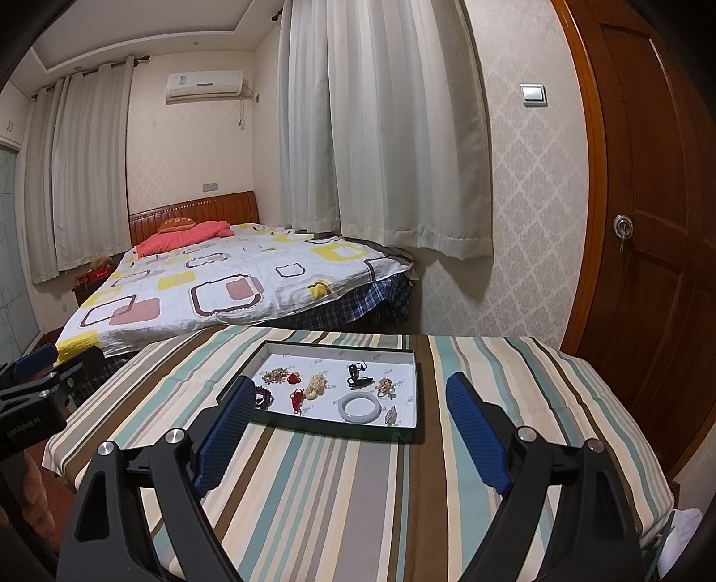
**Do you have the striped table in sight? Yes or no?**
yes

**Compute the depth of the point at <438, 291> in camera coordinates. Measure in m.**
around 1.153 m

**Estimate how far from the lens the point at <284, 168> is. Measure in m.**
around 1.752 m

